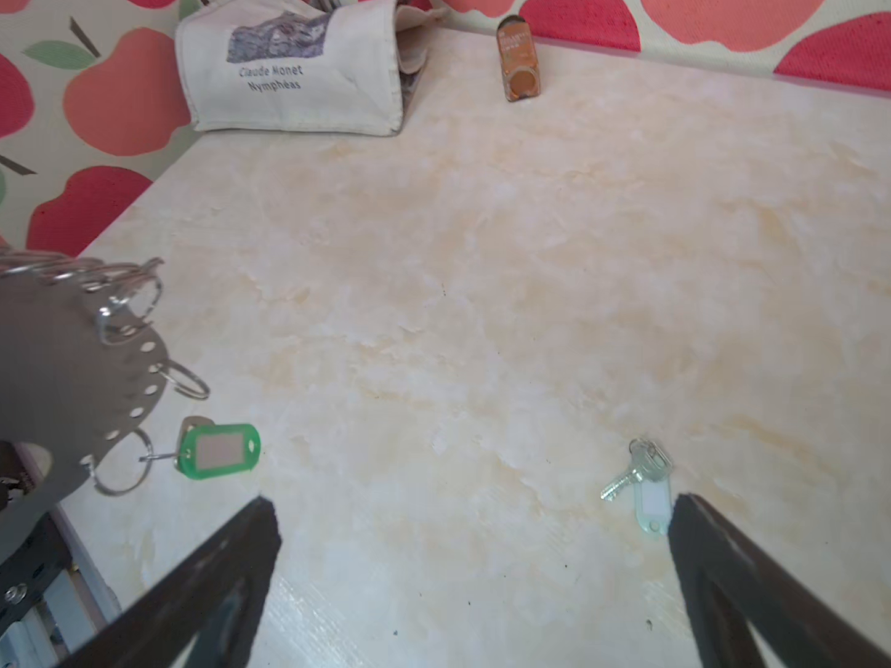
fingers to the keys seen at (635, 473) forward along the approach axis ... 0.143 meters
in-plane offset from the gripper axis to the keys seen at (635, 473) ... Right 0.118 meters and down 0.158 meters
